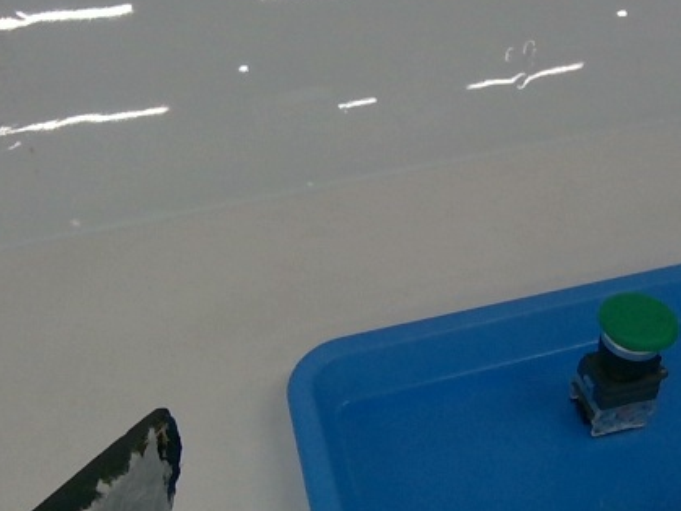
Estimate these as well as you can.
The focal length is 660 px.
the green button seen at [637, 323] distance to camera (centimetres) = 29.9
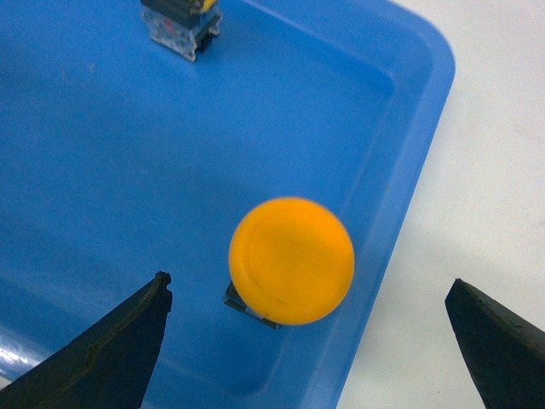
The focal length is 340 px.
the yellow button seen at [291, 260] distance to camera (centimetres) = 10.1
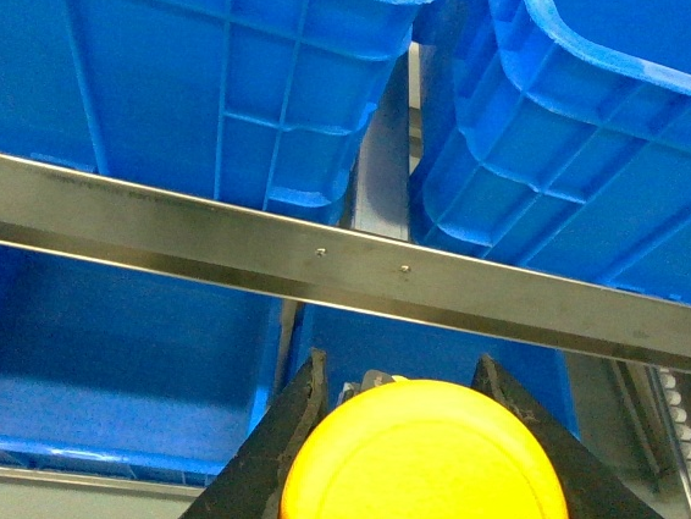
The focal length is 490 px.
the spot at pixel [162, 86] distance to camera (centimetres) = 22.7
